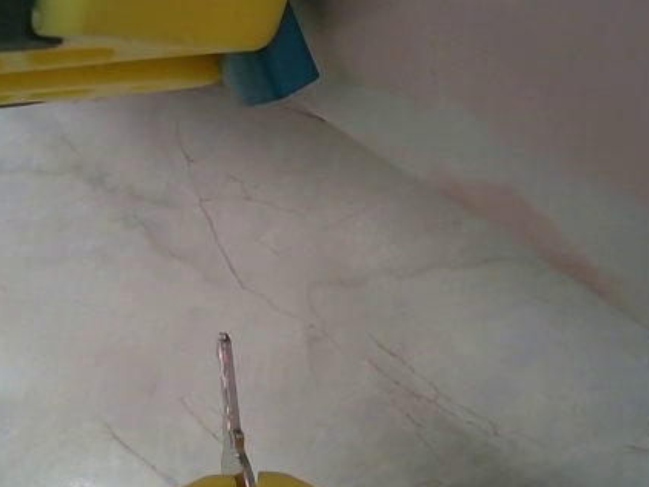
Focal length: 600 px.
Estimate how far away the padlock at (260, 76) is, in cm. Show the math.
True size ≈ 1.3 cm
Edge pixels: (237, 96), (304, 40)
Size in the image = √((304 − 237)² + (96 − 40)²) = 87 px
Distance from the camera = focal length × true size ÷ size in the image = 600 × 1.3 ÷ 87 = 9.0 cm
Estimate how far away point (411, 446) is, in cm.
12.5
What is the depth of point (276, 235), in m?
0.155
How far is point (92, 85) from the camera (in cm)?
8.6
